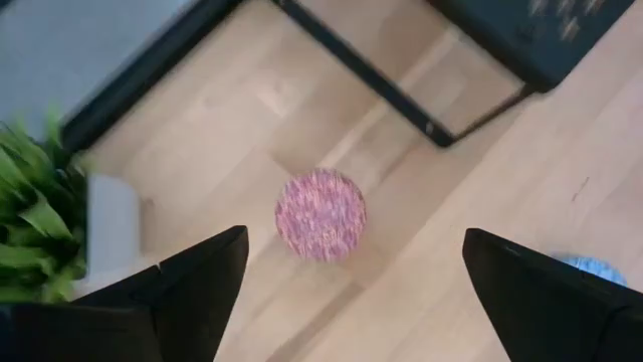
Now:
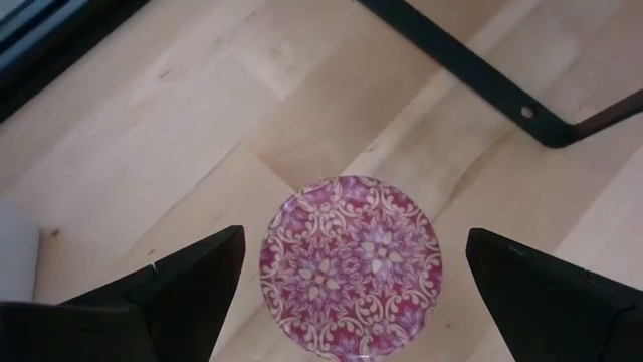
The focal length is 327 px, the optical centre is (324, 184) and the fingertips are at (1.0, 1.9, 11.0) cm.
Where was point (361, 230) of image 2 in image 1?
[327, 203]
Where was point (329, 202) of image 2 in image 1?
[310, 185]
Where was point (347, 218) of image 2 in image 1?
[320, 195]
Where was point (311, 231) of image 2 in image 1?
[301, 203]
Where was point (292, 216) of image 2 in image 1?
[290, 193]
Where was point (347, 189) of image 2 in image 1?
[319, 178]
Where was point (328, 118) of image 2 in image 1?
[311, 129]
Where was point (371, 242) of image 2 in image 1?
[332, 209]
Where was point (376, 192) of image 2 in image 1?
[334, 180]
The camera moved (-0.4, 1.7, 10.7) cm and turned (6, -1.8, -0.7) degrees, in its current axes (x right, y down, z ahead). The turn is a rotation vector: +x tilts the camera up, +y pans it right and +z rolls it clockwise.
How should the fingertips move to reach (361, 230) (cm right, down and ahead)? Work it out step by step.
Match in image 1: (327, 203)
Lens distortion: small
With the camera's turn undone = (327, 203) rotated by (-6, 1.8, 0.7) degrees = (337, 238)
Shift in x = 337 − 361 = -24 px
Pixels from centre = 337 − 324 = 13 px
Depth = (focal length × move right − pixels from centre × move ahead) ÷ shift = (327 × (-0.4) − 13 × 10.7) ÷ (-24) = (-130.8 − 139.1) ÷ (-24) = -269.9 ÷ (-24) = 11.2 cm
Right of the camera = (x − centre x) × depth ÷ focal length = (361 − 324) × 11.2 ÷ 327 = 1.3 cm
Down from the camera = (y − centre y) × depth ÷ focal length = (230 − 184) × 11.2 ÷ 327 = 1.6 cm
Offset = (right, down, depth) − fingertips = (1.3, 1.6, 11.2) − (1.0, 1.9, 11.0) = (0.3, -0.3, 0.2) cm
Would closing now pinch that exact spot? yes
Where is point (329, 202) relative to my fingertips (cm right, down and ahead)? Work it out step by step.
Match in image 1: (310, 185)
Lens distortion: small
With the camera's turn undone = (310, 185) rotated by (-6, 1.8, 0.7) degrees = (320, 219)
Shift in y = 219 − 202 = 17 px
Pixels from centre = 219 − 184 = 35 px
Depth = (focal length × move down − pixels from centre × move ahead) ÷ shift = (327 × 1.7 − 35 × 10.7) ÷ 17 = (555.9 − 374.5) ÷ 17 = 181.4 ÷ 17 = 10.7 cm
Right of the camera = (x − centre x) × depth ÷ focal length = (329 − 324) × 10.7 ÷ 327 = 0.2 cm
Down from the camera = (y − centre y) × depth ÷ focal length = (202 − 184) × 10.7 ÷ 327 = 0.6 cm
Offset = (right, down, depth) − fingertips = (0.2, 0.6, 10.7) − (1.0, 1.9, 11.0) = (-0.8, -1.3, -0.3) cm
Would closing now pinch that exact spot? maybe
